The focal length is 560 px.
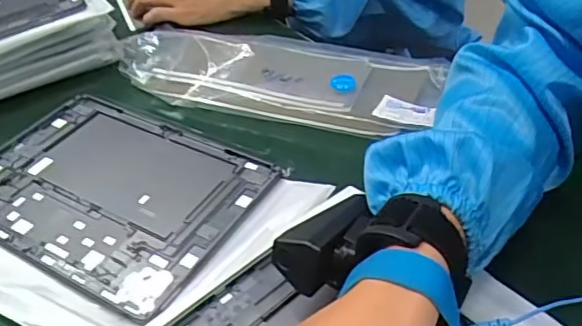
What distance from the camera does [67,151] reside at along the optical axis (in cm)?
54.8

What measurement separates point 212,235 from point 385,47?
1.403 ft

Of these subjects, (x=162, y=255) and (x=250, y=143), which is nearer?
(x=162, y=255)

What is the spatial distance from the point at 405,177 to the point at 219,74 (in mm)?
324

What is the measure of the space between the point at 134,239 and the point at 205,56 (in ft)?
0.740

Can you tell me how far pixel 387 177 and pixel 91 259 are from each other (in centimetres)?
25.5

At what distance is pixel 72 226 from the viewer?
0.481 m

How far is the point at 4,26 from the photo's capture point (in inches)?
23.53

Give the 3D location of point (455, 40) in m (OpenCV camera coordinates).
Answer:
(0.256, -0.192, 0.847)

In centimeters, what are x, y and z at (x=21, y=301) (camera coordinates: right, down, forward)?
(-19.3, 10.0, 42.9)

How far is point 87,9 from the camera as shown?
60.5 cm

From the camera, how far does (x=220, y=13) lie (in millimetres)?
681

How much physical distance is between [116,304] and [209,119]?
22.5cm

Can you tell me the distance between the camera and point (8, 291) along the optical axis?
43.6cm

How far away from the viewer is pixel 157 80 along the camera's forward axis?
1.995 feet

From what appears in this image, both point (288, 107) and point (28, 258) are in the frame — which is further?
point (288, 107)

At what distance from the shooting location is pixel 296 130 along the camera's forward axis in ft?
1.813

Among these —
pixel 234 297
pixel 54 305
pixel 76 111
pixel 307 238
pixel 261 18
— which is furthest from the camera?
pixel 261 18

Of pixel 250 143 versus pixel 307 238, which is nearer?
pixel 307 238

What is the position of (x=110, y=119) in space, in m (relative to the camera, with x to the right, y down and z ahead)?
(-0.179, -0.044, 0.580)

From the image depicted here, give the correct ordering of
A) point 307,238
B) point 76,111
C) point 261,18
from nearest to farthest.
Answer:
point 307,238, point 76,111, point 261,18

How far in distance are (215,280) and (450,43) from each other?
0.582 metres

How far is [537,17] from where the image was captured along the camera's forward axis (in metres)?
0.344
